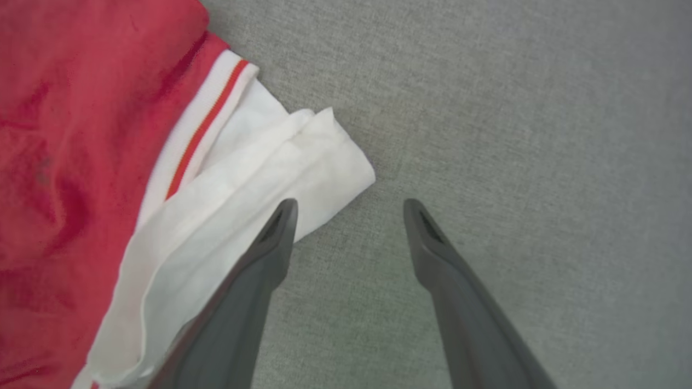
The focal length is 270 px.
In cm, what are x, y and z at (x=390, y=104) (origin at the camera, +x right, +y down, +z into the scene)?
(2.2, -4.5, 13.4)

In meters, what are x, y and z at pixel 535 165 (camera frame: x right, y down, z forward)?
(0.105, -0.016, 0.146)

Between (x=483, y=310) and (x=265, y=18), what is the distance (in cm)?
14.7

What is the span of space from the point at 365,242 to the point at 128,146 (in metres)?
0.116

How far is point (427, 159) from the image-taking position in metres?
0.137

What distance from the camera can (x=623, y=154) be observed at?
0.156 m

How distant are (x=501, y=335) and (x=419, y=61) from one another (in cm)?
12.5

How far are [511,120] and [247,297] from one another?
0.501 ft

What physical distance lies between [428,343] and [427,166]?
95mm

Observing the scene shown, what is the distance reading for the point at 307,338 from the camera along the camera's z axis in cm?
13.5

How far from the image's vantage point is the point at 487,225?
0.143 meters

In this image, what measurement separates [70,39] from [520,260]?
25.0 cm

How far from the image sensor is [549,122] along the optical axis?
147 millimetres

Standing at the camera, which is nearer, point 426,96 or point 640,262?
point 426,96

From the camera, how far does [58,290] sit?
4.49 inches

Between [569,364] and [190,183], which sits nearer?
[190,183]

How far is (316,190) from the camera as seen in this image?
11.9 centimetres

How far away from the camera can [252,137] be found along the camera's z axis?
12.0cm

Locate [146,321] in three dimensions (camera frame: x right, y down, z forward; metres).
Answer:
(-0.082, 0.053, 0.108)

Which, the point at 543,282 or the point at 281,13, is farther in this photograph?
the point at 543,282

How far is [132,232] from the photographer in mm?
115
